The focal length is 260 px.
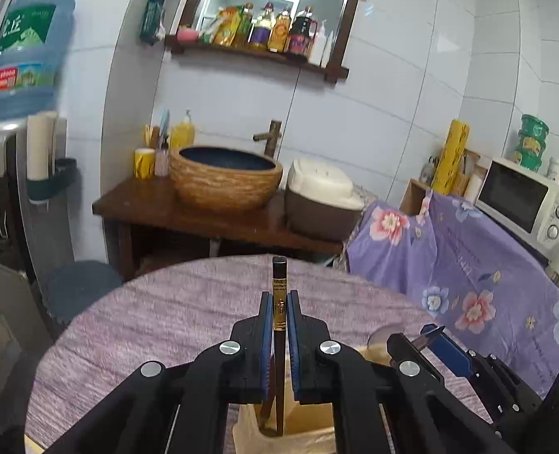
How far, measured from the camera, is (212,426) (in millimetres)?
44

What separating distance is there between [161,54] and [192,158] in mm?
511

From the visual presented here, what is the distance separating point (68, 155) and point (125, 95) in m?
0.275

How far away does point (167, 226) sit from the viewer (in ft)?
2.212

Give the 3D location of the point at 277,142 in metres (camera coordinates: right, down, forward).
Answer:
(-0.007, -0.364, 1.064)

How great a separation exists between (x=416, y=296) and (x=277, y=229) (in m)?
0.552

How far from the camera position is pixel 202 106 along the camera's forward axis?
95.6cm

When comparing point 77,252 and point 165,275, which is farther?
point 77,252

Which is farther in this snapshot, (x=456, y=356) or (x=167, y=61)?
(x=167, y=61)

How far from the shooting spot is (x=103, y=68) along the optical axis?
0.504 m

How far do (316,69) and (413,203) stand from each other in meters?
0.789

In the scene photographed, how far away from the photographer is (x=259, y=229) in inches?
28.28

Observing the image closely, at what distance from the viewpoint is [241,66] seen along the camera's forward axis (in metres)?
0.898

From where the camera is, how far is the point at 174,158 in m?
0.701

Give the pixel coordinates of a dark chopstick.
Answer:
[279,287]

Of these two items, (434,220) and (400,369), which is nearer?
(400,369)

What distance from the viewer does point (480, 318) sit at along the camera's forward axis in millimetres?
584

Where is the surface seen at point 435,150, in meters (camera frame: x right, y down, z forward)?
(0.821, -0.410, 1.126)
